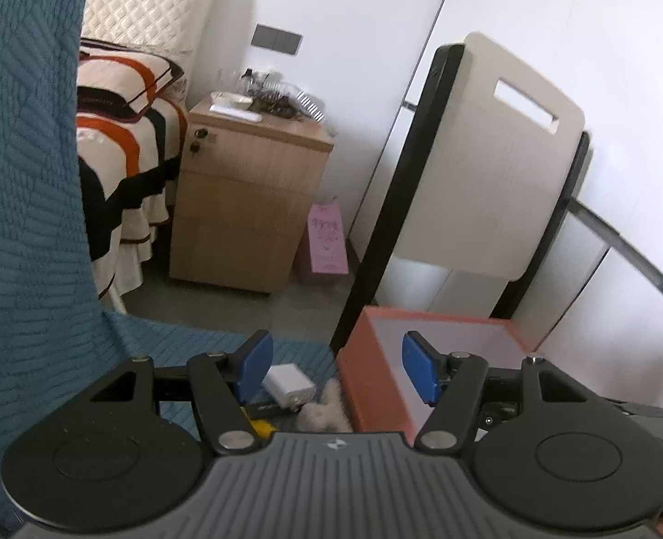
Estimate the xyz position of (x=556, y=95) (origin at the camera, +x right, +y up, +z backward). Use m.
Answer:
(0.353, 0.272, -0.404)

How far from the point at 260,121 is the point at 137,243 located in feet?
1.512

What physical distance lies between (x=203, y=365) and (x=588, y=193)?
66.7cm

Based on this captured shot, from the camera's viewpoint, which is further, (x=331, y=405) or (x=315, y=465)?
(x=331, y=405)

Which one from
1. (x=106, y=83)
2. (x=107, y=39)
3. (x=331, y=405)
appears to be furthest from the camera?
(x=107, y=39)

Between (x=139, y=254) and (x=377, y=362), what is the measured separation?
64.9 centimetres

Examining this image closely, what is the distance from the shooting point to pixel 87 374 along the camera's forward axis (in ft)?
1.132

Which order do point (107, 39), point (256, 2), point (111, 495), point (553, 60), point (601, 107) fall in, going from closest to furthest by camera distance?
point (111, 495) < point (601, 107) < point (553, 60) < point (107, 39) < point (256, 2)

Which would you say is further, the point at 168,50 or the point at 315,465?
the point at 168,50

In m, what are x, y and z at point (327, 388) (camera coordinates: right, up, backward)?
(-0.005, -0.155, -0.430)

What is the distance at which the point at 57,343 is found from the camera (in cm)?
29.6

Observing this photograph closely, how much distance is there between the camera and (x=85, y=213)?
43.8 cm

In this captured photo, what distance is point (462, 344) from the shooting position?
565 millimetres

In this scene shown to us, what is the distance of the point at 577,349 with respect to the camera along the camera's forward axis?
469 mm

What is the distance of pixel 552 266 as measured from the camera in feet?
1.775

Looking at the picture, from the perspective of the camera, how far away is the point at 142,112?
0.714 m

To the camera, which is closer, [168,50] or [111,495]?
[111,495]

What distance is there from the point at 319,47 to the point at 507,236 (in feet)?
3.361

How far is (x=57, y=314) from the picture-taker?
299 mm

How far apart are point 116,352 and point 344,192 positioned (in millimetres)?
1220

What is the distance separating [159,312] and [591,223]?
1124 millimetres

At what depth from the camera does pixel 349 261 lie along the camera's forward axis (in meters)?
1.491

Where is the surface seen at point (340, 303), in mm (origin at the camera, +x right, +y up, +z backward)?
(35, -128, -1313)
